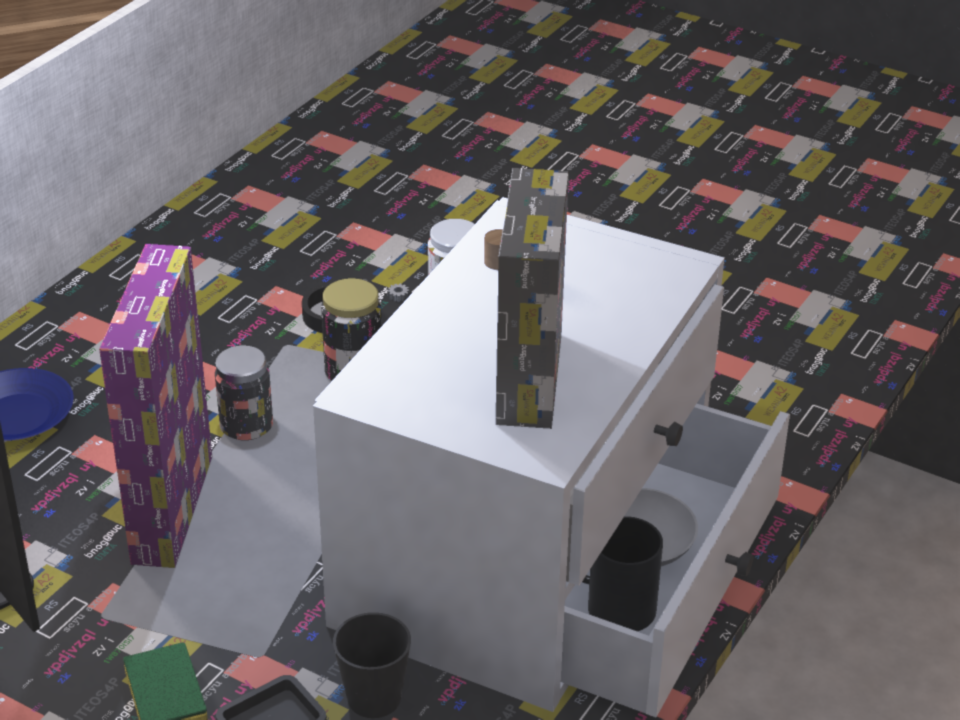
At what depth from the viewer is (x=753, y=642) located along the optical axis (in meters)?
3.25

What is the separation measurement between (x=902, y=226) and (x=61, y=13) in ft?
5.73

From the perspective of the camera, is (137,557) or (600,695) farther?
(137,557)

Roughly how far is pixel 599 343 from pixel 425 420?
23.1 cm

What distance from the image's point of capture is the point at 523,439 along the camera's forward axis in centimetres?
187.8

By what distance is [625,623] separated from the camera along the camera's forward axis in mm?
2073

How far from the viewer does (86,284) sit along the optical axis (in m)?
2.65

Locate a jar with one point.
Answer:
(348,321)

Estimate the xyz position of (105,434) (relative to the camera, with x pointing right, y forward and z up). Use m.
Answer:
(-0.487, 2.387, -0.097)

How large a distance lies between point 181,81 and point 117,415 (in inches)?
39.39

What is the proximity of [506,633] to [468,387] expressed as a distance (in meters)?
0.27

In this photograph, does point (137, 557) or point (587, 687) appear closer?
point (587, 687)

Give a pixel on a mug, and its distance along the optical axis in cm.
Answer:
[630, 581], 203.3 cm

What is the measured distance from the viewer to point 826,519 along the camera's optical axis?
350.7 cm

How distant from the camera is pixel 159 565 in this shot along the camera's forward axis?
2.19 m

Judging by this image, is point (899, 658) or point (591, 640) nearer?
point (591, 640)

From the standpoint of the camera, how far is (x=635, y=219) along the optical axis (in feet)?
9.20

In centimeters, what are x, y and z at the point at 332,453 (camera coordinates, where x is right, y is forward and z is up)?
(-15.6, 194.6, -9.9)

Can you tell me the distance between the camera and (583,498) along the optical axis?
72.92 inches
